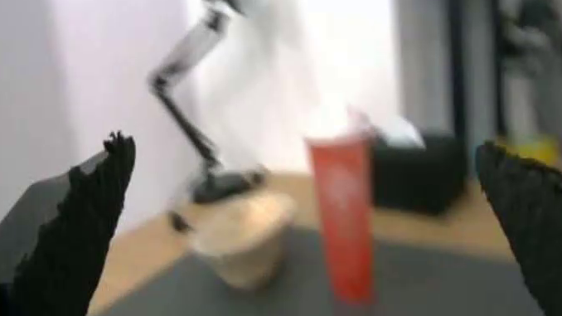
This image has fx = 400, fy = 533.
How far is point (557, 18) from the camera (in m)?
2.159
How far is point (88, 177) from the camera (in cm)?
9.7
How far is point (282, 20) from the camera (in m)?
1.088
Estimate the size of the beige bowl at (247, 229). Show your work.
Actual size ≈ 14.0 cm
Edges: (222, 206), (281, 261)
Apparent size = √((281 - 222)² + (261 - 206)²) = 81 px
